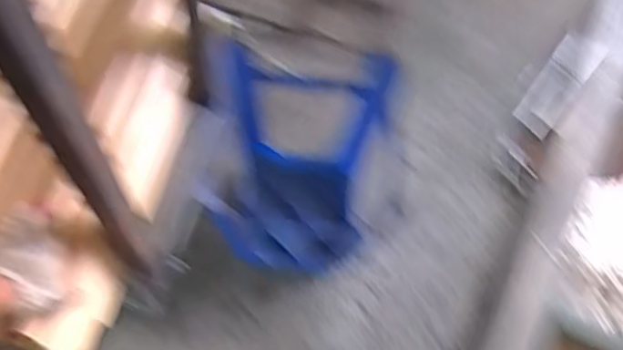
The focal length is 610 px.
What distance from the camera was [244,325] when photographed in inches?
52.23

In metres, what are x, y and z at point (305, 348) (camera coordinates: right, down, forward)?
(-0.013, 0.378, 1.323)

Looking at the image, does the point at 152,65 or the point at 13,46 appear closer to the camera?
the point at 13,46

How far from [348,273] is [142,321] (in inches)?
17.75

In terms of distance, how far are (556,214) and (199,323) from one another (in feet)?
2.974

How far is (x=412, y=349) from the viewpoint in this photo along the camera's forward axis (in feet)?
4.302

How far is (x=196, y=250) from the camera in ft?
4.177

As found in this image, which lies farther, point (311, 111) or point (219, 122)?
point (311, 111)

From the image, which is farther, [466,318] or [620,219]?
[620,219]

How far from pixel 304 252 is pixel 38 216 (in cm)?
68.2

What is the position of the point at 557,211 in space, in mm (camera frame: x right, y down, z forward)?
(617, 90, 1523)

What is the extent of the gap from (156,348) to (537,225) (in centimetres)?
94.8

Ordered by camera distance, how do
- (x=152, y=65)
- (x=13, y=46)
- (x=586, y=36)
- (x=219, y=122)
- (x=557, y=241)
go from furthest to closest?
(x=586, y=36)
(x=557, y=241)
(x=219, y=122)
(x=152, y=65)
(x=13, y=46)

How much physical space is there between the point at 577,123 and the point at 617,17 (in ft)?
1.379

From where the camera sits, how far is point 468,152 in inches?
64.39

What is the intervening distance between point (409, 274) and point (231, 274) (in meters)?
0.419

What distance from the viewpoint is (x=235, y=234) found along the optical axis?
1.272m

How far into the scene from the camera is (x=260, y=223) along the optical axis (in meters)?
1.274

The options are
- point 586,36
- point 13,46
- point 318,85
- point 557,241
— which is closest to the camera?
point 13,46

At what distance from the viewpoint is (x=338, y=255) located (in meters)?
1.322

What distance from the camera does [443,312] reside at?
1333mm

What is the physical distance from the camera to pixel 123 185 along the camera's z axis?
82.0 cm

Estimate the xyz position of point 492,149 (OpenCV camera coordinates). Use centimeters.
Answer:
(49.2, -6.8, 165.4)
